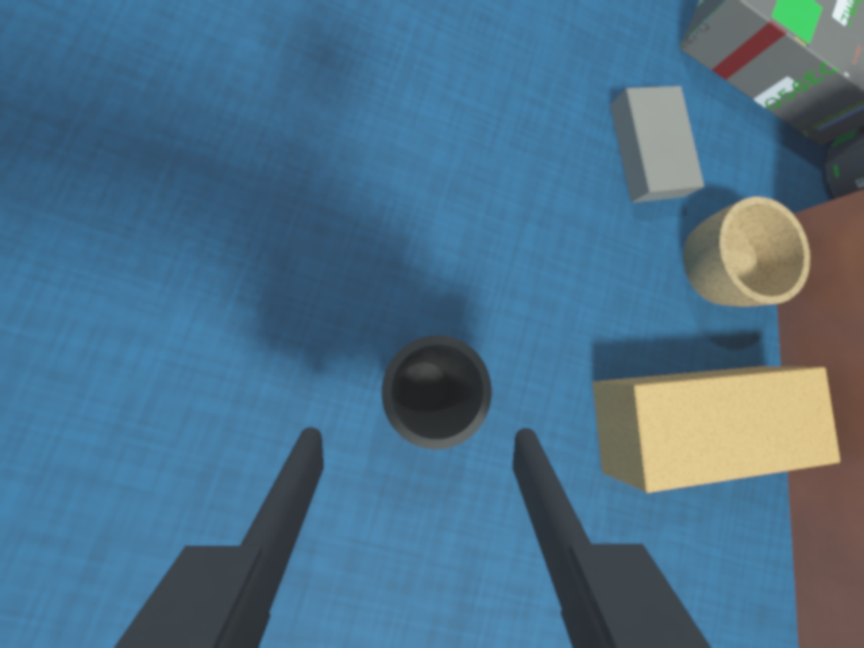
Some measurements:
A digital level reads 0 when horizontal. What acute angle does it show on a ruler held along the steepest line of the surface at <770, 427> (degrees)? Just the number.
0

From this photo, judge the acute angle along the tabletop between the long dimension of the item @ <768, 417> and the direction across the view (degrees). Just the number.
4

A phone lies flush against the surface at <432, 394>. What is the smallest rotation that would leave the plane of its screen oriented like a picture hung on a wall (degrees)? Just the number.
90

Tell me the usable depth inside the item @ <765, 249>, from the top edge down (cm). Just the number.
2.7

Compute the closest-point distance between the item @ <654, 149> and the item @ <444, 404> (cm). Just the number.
16.1

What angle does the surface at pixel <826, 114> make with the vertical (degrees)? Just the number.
0

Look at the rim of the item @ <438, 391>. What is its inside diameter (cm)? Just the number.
4.3

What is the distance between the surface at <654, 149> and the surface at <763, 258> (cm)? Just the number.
11.1

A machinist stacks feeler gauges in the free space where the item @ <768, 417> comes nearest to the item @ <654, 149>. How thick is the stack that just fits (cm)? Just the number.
11.6

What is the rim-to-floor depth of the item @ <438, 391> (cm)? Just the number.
4.0

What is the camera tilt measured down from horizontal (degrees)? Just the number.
77

